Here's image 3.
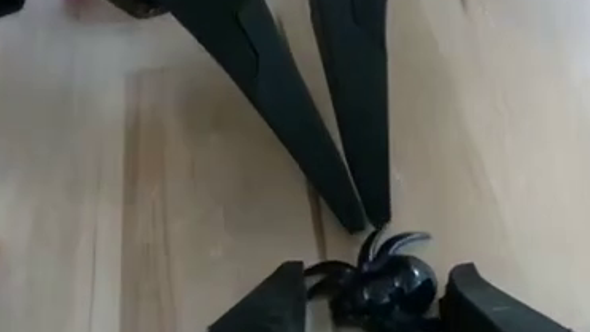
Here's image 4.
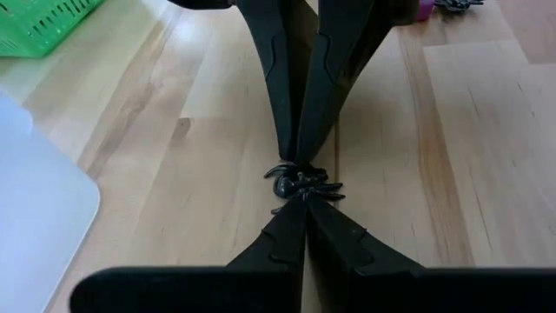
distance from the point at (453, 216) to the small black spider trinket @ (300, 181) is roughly 5.7cm
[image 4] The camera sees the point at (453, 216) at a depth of 10.0cm.
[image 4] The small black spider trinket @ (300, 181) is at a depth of 11.7cm.
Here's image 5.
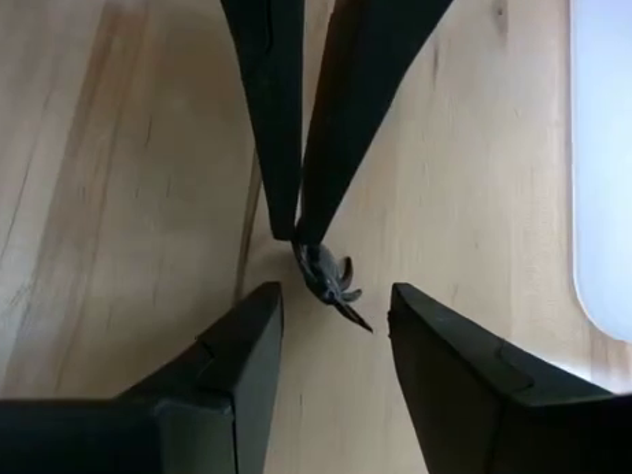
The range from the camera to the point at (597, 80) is 18.1cm.
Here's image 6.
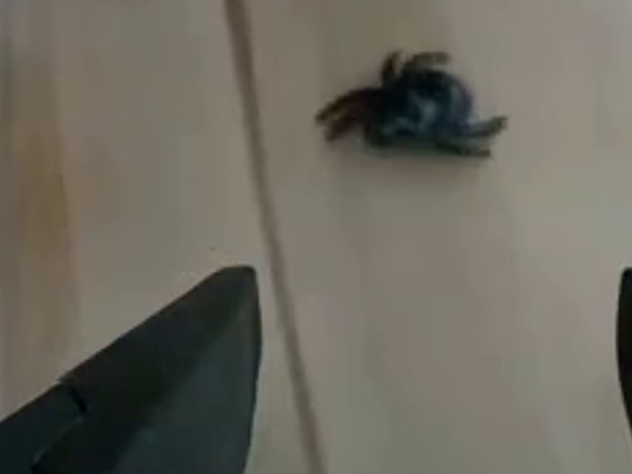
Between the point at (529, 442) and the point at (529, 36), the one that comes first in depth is the point at (529, 442).
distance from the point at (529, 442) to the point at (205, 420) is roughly 7.1cm
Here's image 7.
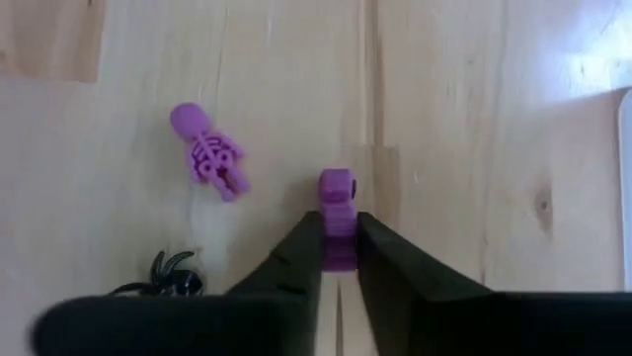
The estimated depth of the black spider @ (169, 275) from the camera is 10.4cm.
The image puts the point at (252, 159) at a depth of 11.3cm.
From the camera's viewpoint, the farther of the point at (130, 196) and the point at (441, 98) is the point at (441, 98).
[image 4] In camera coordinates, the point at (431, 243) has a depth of 9.6cm.
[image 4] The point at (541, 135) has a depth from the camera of 11.0cm.
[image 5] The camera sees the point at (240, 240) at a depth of 11.0cm.
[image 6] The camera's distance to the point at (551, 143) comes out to 16.2cm.
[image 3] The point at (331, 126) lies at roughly 12.3cm from the camera.
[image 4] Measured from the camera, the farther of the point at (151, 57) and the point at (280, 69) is the point at (151, 57).
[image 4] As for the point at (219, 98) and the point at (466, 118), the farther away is the point at (219, 98).
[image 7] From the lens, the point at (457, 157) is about 12.4cm away.
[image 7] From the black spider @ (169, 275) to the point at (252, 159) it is 4.7cm.
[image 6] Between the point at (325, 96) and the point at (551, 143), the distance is 4.3cm.
